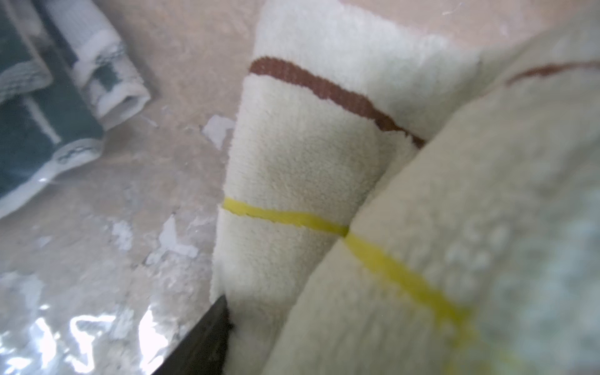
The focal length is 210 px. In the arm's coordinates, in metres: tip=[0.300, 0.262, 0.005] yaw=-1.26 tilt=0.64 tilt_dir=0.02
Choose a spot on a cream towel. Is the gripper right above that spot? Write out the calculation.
Cream towel: pixel (308, 162)
Spot straight below the gripper: (298, 305)
Offset right in the image ~ -0.001 m
Offset up in the image ~ 0.058 m
Image right, in the arm's axes = (cos(yaw), sin(yaw)) = (cos(-1.26), sin(-1.26)) = (0.306, -0.952)
Image up, in the arm's axes = (-sin(yaw), cos(yaw)) = (0.952, 0.306)
Move = offset right * image right + offset up * image up = -0.001 * (0.306, -0.952) + 0.058 * (0.952, 0.306) = (0.055, 0.019) m
New position = tip + move = (0.300, 0.262) + (0.055, 0.019) = (0.355, 0.281) m
Distance to move = sqrt(0.055**2 + 0.019**2) = 0.058 m
Lined up (within 0.02 m)? 0.058 >= 0.02, so no
